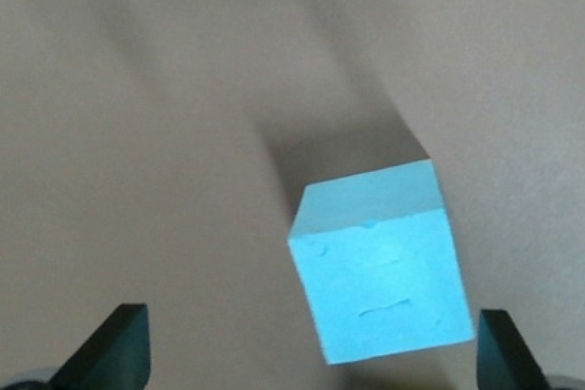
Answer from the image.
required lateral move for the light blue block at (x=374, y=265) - right
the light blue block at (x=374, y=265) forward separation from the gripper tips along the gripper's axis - 5.2 centimeters
